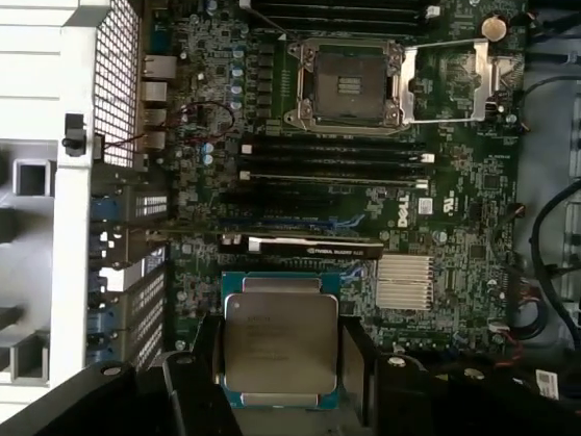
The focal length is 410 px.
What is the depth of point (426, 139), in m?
0.338
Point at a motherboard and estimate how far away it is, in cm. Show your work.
Pixel: (344, 127)
Edge pixels: (153, 160), (518, 160)
Apparent span = 518 - 153 = 365 px
True span ≈ 29.9 cm
Depth = focal length · true span / apparent span = 410 · 29.9 / 365 = 33.6 cm
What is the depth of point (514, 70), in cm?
33.6
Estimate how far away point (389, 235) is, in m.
0.341
